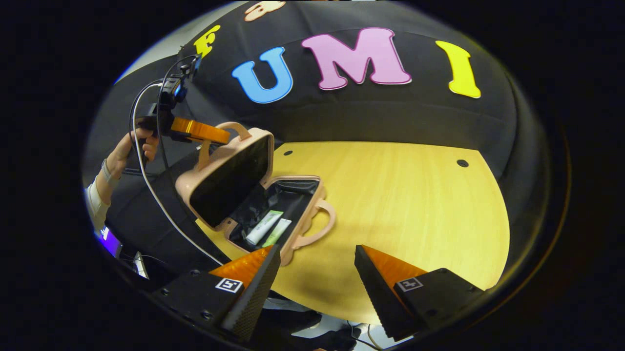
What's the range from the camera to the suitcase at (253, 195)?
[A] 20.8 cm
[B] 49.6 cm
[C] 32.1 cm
[B]
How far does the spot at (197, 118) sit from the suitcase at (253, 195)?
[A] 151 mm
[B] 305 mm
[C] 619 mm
[C]
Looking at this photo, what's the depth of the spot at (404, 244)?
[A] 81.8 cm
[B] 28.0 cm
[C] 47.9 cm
[B]
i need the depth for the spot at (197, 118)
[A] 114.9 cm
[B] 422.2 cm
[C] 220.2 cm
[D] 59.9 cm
[D]
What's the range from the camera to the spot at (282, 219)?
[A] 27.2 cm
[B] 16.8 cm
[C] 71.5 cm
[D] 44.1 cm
[D]
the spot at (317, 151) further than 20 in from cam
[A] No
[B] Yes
[B]
